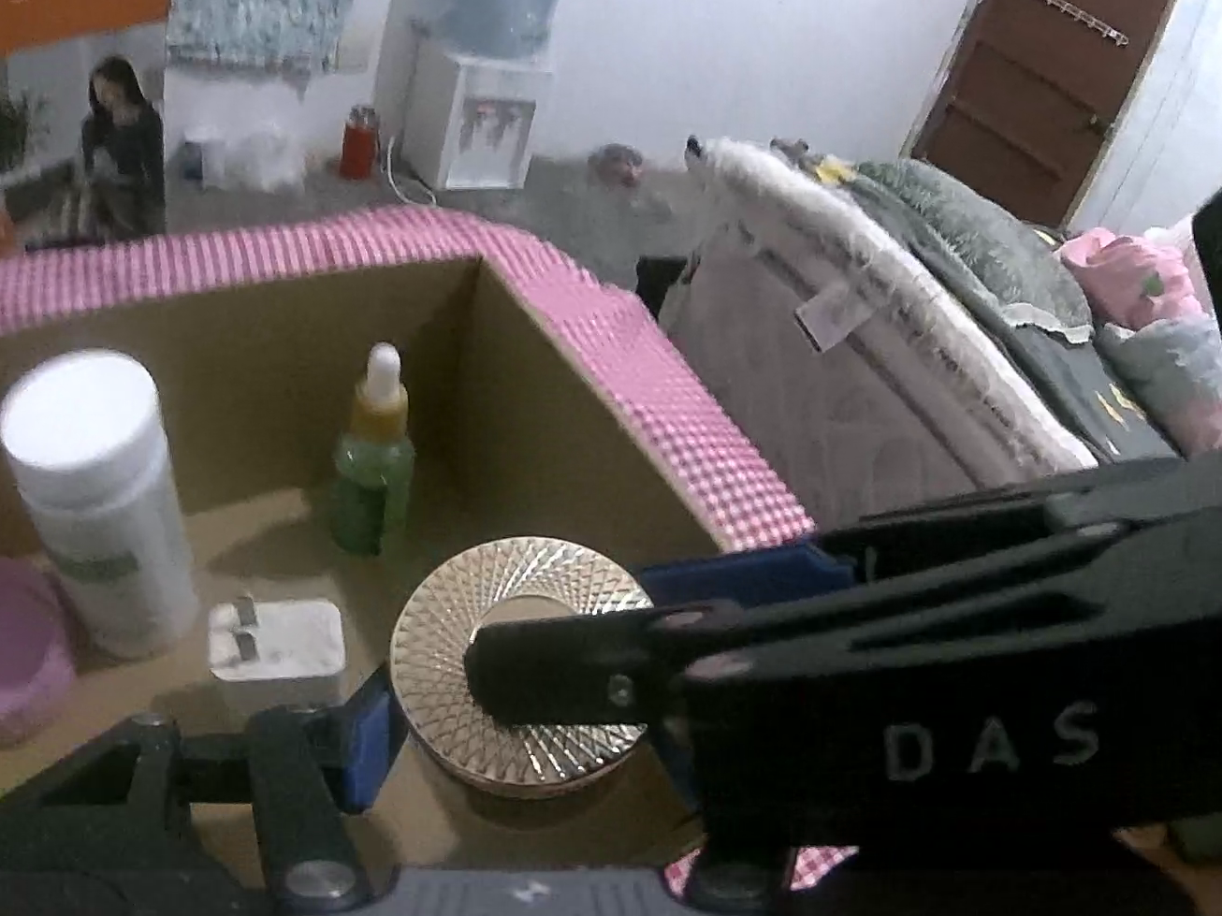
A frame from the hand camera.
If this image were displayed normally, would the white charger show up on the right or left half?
Left.

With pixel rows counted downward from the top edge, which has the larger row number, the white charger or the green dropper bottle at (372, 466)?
The white charger.

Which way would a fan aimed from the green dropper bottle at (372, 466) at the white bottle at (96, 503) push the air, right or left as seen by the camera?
Left.

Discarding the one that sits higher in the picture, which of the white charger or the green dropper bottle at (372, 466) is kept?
The white charger.

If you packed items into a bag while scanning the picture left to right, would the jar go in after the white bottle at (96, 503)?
Yes.

